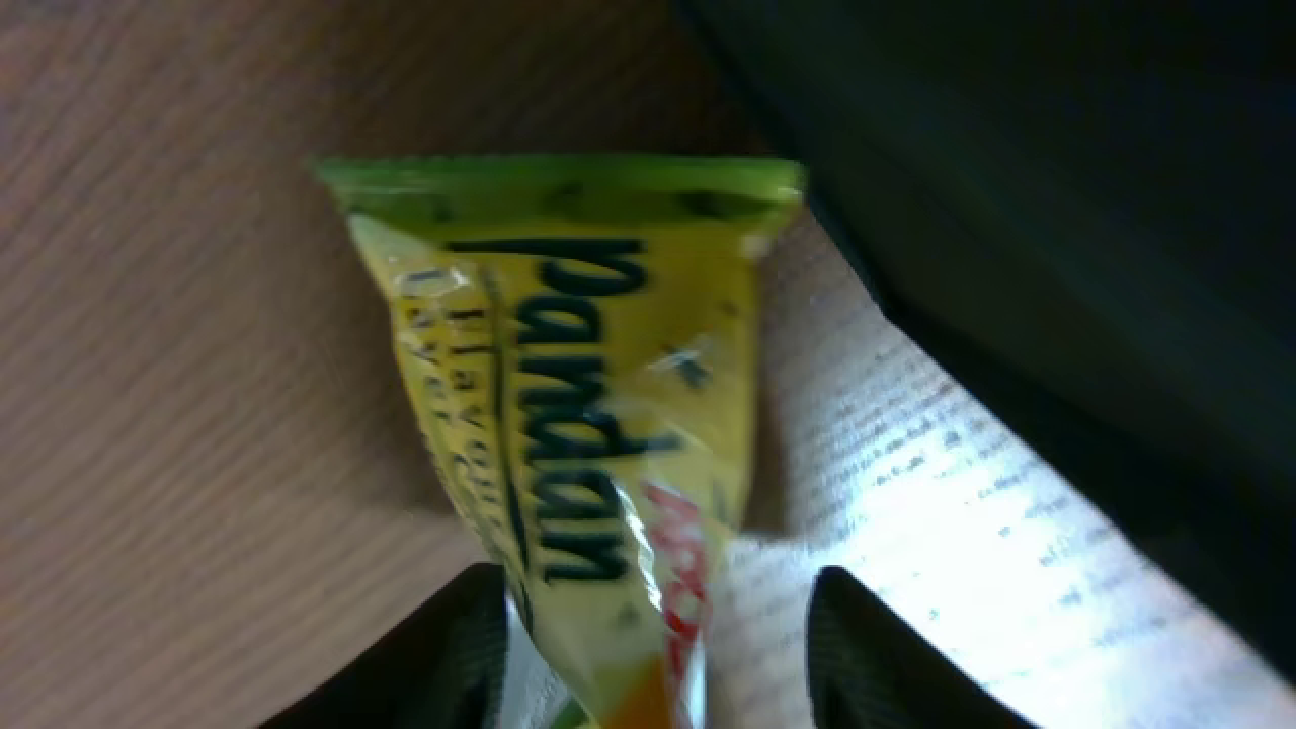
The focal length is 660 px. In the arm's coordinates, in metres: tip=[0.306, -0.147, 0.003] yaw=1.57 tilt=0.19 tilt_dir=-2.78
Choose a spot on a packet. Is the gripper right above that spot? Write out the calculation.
Packet: at (559, 264)
Going straight down, the gripper lands at: (646, 598)
Error right in the picture: about -0.009 m
Error up in the picture: about 0.050 m
Picture right, in the arm's axes = (cos(yaw), sin(yaw)) = (cos(1.57), sin(1.57)) = (0.001, 1.000)
Picture up, in the arm's axes = (-sin(yaw), cos(yaw)) = (-1.000, 0.001)
Move = error right * picture right + error up * picture up = -0.009 * (0.001, 1.000) + 0.050 * (-1.000, 0.001) = (-0.050, -0.009) m
New position = tip + move = (0.306, -0.147) + (-0.050, -0.009) = (0.256, -0.156) m
Distance to move = sqrt((-0.050)^2 + (-0.009)^2) = 0.051 m
Lined up (within 0.02 m)? 0.051 >= 0.02, so no
